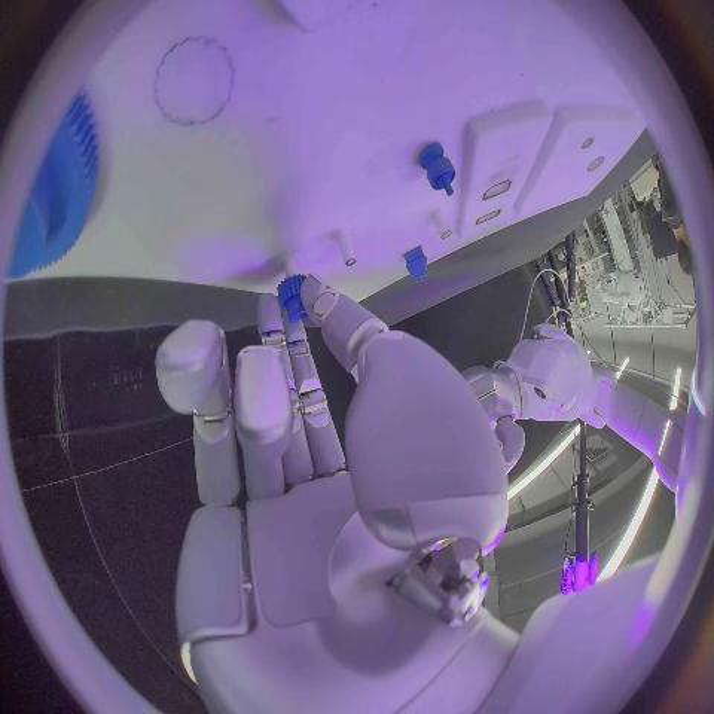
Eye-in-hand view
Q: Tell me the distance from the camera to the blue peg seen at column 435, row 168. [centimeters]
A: 7.8
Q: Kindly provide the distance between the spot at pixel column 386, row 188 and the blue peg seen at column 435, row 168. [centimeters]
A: 3.0
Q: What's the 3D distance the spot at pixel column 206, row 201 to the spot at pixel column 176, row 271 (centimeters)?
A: 5.2
